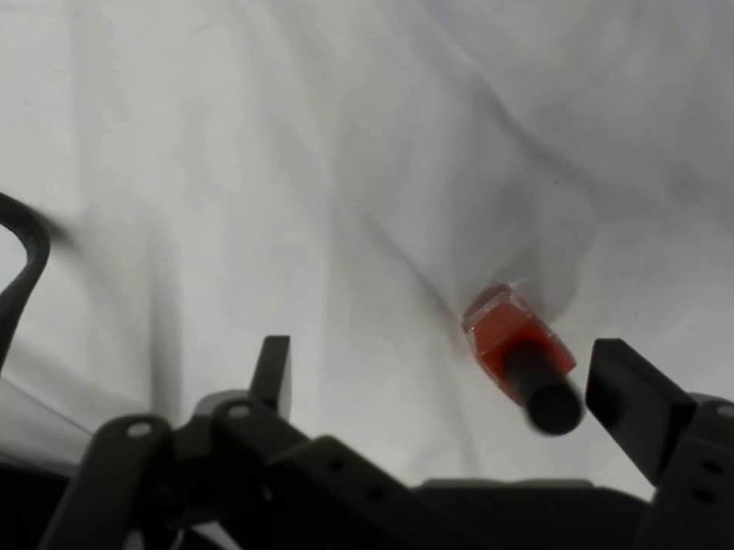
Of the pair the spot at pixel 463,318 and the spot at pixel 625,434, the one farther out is the spot at pixel 463,318.
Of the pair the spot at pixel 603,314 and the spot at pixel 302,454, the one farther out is the spot at pixel 603,314.
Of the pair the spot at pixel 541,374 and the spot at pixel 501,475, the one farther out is the spot at pixel 501,475.
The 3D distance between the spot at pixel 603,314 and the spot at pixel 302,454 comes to 18.4cm.
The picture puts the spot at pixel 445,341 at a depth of 25.4cm.
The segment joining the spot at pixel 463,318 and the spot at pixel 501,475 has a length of 8.3cm.
